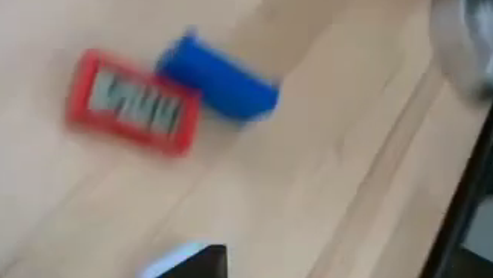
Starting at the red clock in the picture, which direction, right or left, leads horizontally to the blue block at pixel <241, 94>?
right
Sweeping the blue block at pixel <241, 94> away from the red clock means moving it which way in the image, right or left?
right
